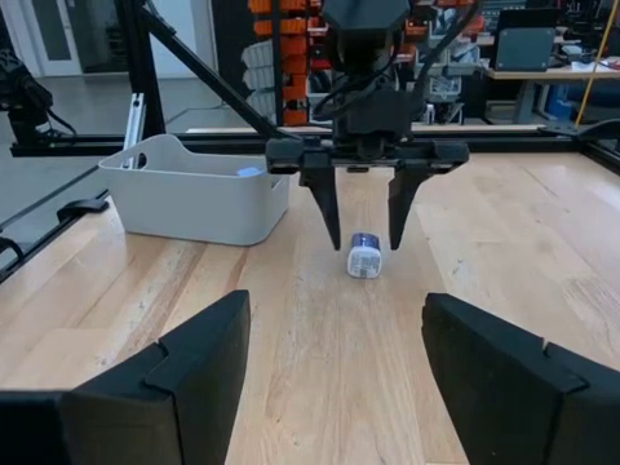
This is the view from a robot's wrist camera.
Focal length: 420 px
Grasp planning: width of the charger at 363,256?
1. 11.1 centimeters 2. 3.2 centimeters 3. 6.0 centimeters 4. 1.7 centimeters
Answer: 2. 3.2 centimeters
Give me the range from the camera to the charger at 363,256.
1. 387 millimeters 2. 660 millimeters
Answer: 1. 387 millimeters
